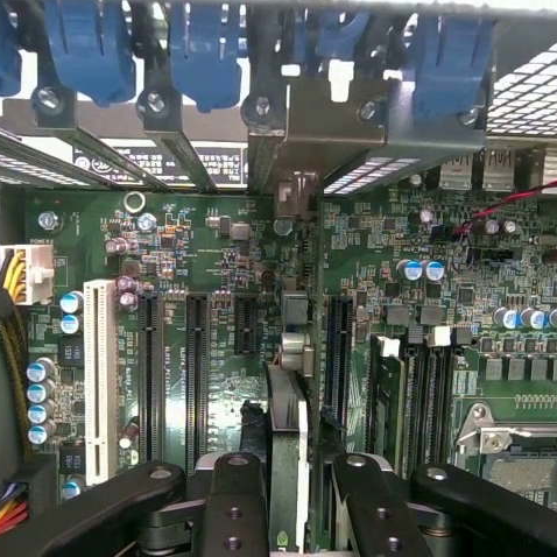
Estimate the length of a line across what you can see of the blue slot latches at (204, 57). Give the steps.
Actual span ≈ 1.1 cm
Edge pixels: (171, 59), (236, 56)
Apparent span = √((236 - 171)² + (59 - 56)²) = 65 px
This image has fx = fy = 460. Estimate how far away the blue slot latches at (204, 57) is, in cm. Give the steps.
Depth = focal length · actual span / apparent span = 460 · 1.1 / 65 = 7.8 cm
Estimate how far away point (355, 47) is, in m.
0.085
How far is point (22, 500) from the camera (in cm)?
18.1
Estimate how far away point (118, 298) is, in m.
0.196
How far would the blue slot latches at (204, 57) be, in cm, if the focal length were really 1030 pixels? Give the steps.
Depth = focal length · actual span / apparent span = 1030 · 1.1 / 65 = 17.4 cm
